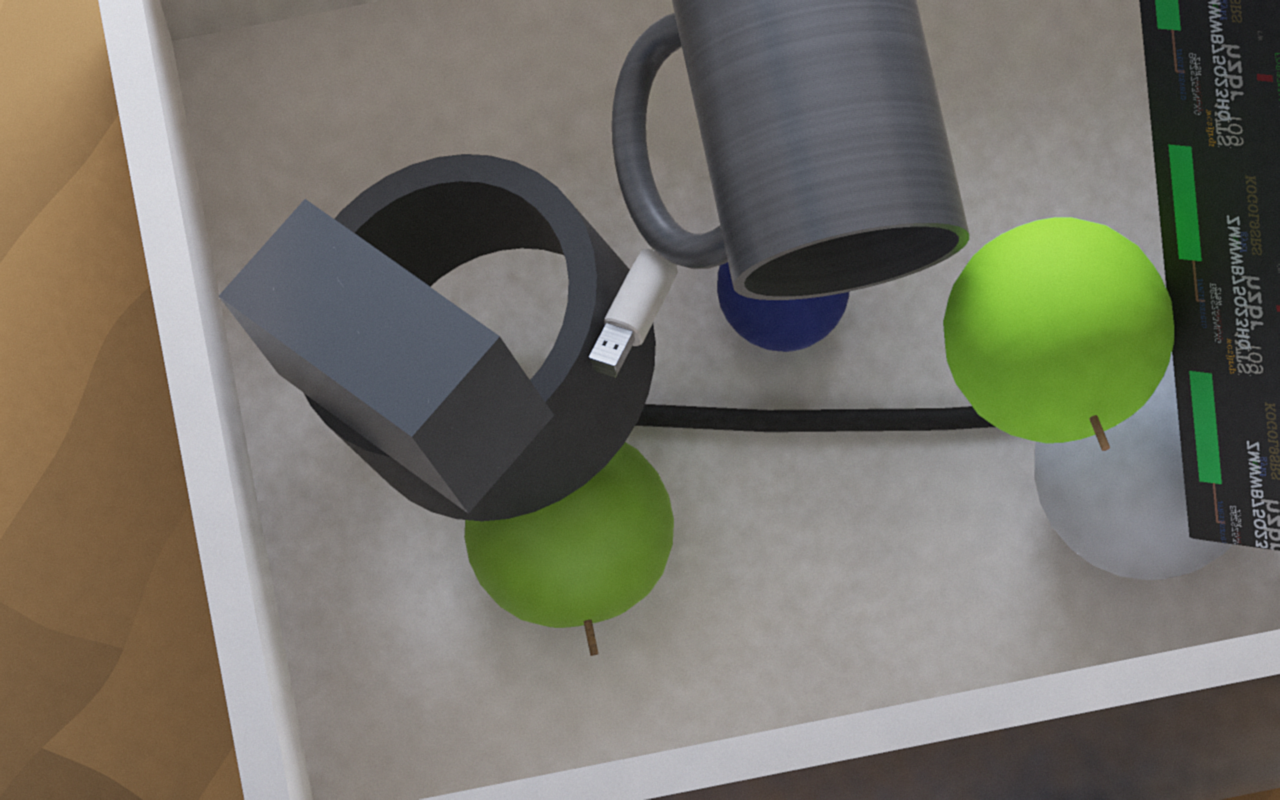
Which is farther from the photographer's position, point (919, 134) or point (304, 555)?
point (304, 555)

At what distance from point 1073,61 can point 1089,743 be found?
26.4cm

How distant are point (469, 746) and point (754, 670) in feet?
0.282

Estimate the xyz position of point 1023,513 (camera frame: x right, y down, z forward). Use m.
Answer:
(0.113, 0.033, 1.638)

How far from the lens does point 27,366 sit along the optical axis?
5.437ft

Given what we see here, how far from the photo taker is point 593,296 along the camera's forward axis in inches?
60.71

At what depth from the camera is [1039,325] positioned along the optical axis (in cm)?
149.7

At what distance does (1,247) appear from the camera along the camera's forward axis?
5.469 ft

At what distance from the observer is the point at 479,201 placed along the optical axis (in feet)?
5.195

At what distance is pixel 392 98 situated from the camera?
65.91 inches

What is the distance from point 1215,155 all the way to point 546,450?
0.204 m

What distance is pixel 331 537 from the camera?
163.9 centimetres

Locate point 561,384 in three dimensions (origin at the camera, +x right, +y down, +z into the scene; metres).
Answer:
(-0.022, -0.004, 1.536)

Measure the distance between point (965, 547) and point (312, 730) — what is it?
7.81 inches

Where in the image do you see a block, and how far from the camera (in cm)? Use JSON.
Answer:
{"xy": [387, 355], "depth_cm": 150.0}

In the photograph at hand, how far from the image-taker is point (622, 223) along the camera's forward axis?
5.455 feet

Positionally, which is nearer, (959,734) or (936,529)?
(959,734)

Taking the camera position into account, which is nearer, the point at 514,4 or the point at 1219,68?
the point at 1219,68

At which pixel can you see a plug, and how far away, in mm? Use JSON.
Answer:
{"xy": [633, 311], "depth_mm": 1541}
